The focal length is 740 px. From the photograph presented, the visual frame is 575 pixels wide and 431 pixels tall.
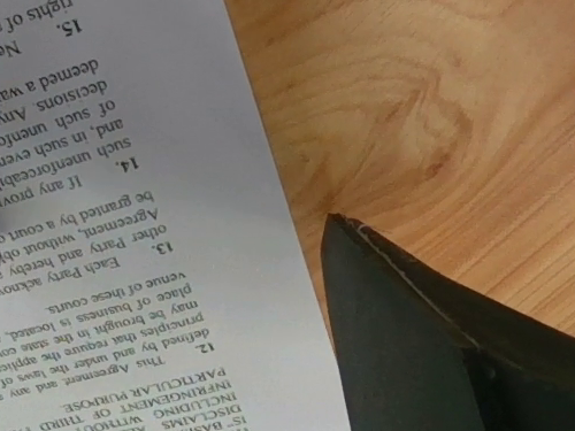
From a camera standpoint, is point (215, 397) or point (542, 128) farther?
point (215, 397)

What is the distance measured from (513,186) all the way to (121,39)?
0.087 meters

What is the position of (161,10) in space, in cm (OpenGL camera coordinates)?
(-2.3, 3.7, -12.9)

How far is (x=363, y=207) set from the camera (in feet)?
0.526

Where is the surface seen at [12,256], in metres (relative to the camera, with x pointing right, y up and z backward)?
(-0.059, -0.009, -0.153)

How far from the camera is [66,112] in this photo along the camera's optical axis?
0.137m

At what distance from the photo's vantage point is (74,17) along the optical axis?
12.7cm

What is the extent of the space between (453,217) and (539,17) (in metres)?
0.045

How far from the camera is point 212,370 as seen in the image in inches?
7.06

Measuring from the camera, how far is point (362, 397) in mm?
124

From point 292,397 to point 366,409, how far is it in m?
0.068

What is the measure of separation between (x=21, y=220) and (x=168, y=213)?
3.1cm

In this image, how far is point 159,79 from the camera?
13.7 centimetres

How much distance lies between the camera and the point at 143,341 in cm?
17.1

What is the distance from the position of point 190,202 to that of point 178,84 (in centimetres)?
2.7

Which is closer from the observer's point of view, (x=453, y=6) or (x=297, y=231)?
(x=453, y=6)

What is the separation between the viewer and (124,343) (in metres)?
0.171

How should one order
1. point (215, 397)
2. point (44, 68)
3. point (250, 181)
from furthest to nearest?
point (215, 397) > point (250, 181) > point (44, 68)

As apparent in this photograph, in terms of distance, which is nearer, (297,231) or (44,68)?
(44,68)

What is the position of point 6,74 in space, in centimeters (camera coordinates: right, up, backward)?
(-5.2, 2.6, -13.1)

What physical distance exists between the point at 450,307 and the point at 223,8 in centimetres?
6.5

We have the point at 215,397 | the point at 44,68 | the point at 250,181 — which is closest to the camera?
the point at 44,68

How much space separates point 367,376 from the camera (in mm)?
121
